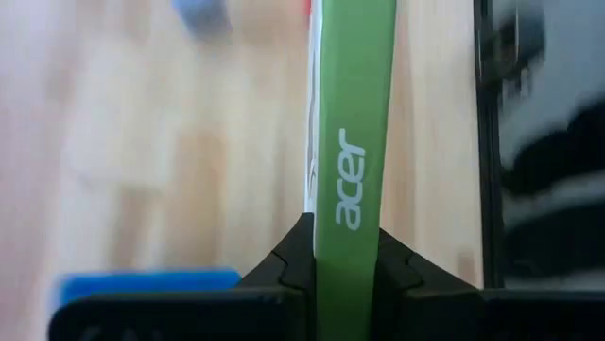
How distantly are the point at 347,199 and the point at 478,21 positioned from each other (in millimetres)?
307

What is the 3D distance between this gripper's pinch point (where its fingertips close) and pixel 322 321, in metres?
0.04

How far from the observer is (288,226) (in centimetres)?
25.2

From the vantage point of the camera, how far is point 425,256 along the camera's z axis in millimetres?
261

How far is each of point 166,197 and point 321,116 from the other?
0.709 ft

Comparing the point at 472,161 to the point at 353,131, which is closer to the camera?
the point at 353,131

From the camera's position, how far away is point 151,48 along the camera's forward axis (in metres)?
0.25

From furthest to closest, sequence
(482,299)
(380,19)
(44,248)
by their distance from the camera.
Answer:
(44,248), (380,19), (482,299)

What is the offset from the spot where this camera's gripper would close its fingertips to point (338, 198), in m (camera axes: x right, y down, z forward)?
(-0.003, -0.014, -0.044)

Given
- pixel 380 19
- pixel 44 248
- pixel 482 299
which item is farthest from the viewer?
pixel 44 248

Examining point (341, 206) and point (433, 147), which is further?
point (433, 147)

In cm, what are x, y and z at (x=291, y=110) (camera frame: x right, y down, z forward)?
(-1.2, -5.3, 26.0)

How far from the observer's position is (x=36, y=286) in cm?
23.0

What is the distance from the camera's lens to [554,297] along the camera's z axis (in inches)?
1.37

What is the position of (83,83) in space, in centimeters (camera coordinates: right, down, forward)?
(-17.9, -7.2, 24.5)

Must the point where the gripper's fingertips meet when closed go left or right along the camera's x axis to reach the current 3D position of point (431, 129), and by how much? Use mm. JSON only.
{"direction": "right", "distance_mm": 102}

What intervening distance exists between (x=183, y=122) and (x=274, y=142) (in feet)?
0.25

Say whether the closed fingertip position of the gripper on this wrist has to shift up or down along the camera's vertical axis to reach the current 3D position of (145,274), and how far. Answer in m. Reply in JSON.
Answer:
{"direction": "down", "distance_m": 0.057}

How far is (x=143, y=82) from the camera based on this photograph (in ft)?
0.82

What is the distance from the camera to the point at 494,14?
0.29 metres

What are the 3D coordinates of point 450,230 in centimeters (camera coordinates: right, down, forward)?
(12.6, 4.9, 26.5)

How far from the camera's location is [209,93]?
25.5cm

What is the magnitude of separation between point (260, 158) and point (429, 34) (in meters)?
0.19

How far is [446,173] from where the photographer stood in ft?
0.88

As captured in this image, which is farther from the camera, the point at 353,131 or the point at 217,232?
the point at 217,232

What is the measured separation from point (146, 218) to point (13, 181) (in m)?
0.10

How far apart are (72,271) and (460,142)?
0.34 m
